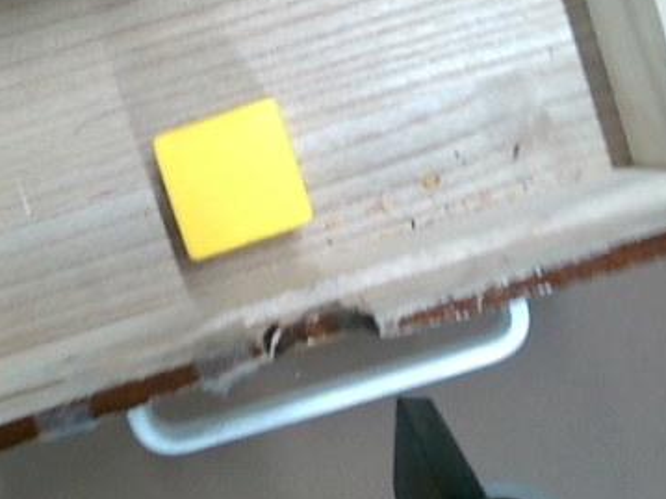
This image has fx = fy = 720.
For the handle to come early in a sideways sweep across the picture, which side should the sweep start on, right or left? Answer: left
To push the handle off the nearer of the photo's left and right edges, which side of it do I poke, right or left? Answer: right
